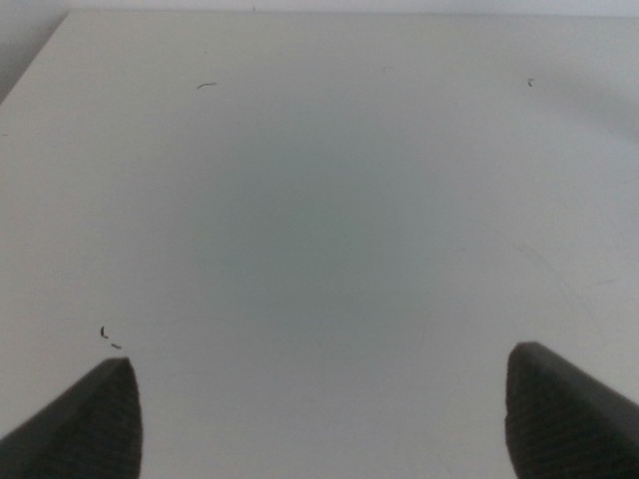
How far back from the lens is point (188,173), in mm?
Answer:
Maybe 375 mm.
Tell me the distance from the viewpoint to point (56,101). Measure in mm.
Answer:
Looks like 442 mm.
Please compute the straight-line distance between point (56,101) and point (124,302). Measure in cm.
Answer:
About 22.3 cm apart.
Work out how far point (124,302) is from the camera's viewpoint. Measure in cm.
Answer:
29.2 cm from the camera.
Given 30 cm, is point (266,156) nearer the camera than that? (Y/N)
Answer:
N
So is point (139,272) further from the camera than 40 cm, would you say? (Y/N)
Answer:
N
